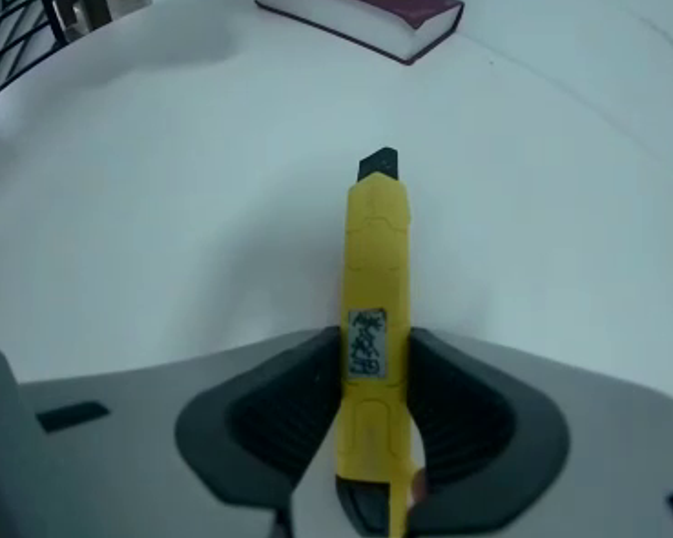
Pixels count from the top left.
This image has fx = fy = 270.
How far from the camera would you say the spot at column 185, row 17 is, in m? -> 0.23 metres.
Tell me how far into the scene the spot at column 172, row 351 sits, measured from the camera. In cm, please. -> 12 centimetres.
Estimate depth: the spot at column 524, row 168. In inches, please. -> 7 inches.
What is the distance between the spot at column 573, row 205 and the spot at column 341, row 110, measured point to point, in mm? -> 203 millimetres.
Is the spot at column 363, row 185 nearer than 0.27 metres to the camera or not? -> Yes.
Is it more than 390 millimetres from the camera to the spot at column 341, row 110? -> No.
